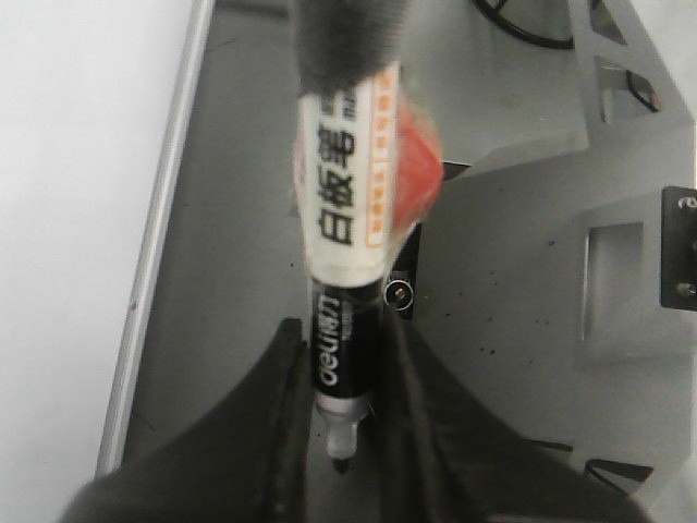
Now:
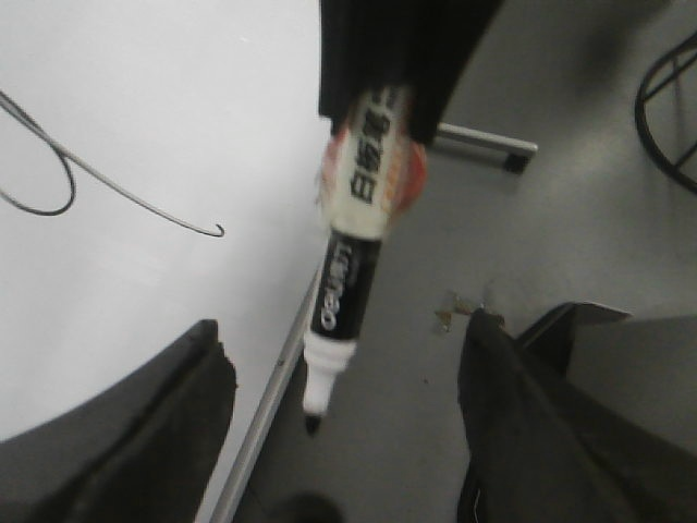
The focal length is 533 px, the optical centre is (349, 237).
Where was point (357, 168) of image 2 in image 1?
moved
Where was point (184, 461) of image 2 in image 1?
on the gripper
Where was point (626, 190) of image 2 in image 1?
[453, 39]
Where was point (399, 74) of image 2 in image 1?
moved
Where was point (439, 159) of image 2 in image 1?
[265, 24]
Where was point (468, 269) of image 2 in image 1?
hidden
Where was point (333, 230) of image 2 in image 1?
moved
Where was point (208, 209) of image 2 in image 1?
out of view
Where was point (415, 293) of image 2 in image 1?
[266, 177]
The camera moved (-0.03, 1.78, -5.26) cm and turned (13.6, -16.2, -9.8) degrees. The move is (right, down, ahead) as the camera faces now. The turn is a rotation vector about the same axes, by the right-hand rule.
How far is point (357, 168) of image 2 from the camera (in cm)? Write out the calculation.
Match in image 1: it moved, so can't triangulate
Depth ≈ 13.2 cm
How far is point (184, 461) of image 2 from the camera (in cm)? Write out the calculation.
Match in image 1: it moves with the camera, so can't triangulate
Depth ≈ 8.9 cm
